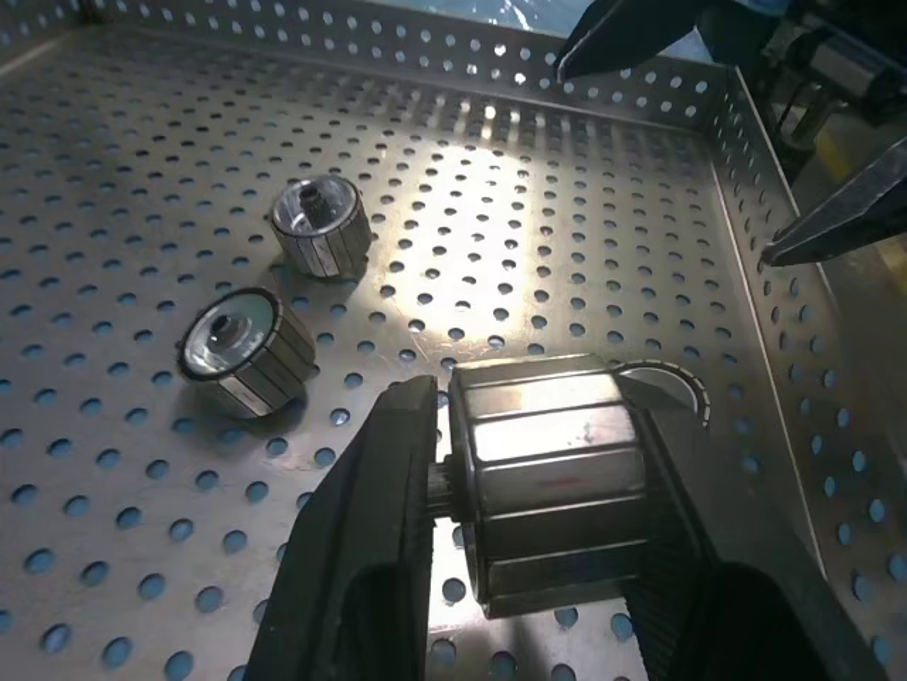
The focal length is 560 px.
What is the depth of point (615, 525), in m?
0.076
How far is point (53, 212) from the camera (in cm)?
23.6
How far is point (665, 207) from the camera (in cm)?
27.7
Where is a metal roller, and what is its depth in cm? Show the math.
Pixel: (247, 353)
Opposite edges: (209, 394), (291, 312)
Apparent size = sqrt((291 - 209)^2 + (394 - 312)^2) = 116 px
Real size: about 3.3 cm
Depth = focal length * real size / apparent size = 560 * 3.3 / 116 = 15.9 cm
